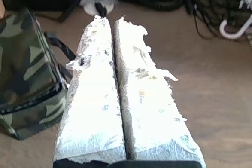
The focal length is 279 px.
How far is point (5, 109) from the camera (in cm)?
66.2
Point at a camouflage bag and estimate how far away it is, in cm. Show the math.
Position in the image: (16, 72)
Edges: (1, 124), (37, 21)
Span in the image = sqrt((37 - 1)^2 + (124 - 21)^2) = 109 px
Real span ≈ 30.4 cm
Depth = focal length * real span / span in the image = 279 * 30.4 / 109 = 77.8 cm
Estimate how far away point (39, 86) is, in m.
0.69
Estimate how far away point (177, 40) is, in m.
0.95
